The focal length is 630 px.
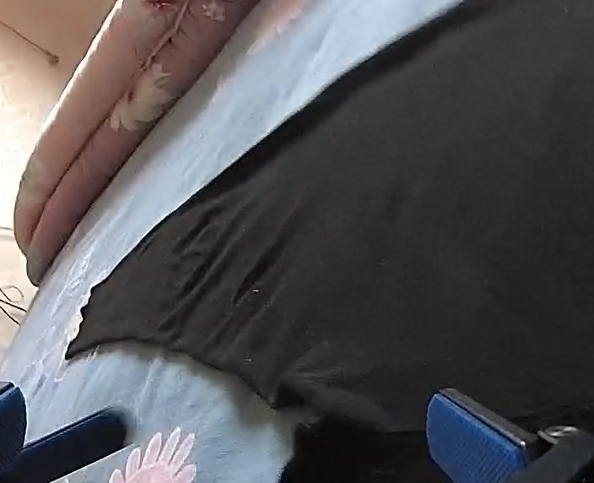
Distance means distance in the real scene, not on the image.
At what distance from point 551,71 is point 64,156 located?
1223 mm

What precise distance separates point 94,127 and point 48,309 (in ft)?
1.397

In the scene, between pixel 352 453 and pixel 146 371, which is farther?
pixel 146 371

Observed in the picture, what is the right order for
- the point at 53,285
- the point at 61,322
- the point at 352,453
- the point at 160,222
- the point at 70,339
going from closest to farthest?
the point at 352,453, the point at 160,222, the point at 70,339, the point at 61,322, the point at 53,285

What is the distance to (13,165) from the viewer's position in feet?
7.445

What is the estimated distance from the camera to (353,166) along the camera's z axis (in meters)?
0.323

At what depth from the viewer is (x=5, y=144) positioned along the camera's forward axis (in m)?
2.286

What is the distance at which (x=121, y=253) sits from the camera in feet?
2.298

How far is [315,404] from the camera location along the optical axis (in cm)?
22.8

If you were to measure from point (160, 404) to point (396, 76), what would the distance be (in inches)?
9.63

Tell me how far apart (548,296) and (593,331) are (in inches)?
0.87

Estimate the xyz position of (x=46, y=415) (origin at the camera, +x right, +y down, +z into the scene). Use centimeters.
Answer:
(-25.9, 18.3, 60.3)

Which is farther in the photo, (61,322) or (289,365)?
(61,322)

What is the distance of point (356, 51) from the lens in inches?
16.60

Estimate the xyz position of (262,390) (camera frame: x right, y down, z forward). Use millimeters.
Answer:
(-15, 67, 280)

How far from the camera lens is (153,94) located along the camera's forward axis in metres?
1.084

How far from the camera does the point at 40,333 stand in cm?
89.5

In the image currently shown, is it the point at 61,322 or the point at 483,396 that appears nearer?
the point at 483,396

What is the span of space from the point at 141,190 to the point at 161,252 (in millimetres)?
280

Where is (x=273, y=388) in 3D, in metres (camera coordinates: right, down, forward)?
(-0.010, 0.064, 0.269)

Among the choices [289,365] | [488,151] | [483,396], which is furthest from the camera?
[289,365]

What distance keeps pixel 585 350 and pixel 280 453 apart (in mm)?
140

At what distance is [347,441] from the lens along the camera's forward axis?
20.2 centimetres
